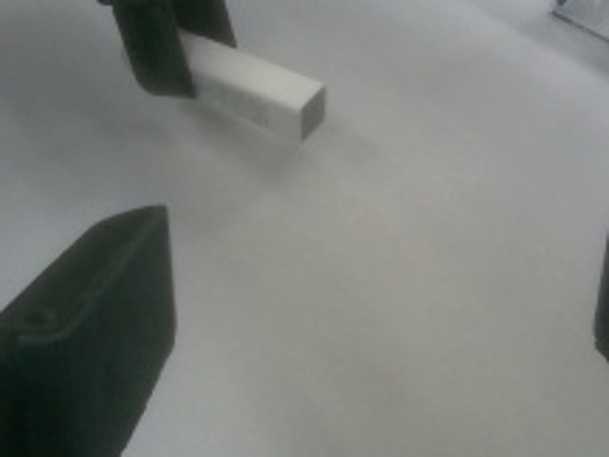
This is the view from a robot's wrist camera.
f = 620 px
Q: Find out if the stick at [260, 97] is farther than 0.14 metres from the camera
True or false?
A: true
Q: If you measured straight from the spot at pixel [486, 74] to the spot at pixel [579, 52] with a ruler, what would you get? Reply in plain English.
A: About 0.052 metres, straight-line.
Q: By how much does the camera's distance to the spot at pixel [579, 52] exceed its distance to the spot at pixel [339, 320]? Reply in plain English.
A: About 0.088 metres further away.
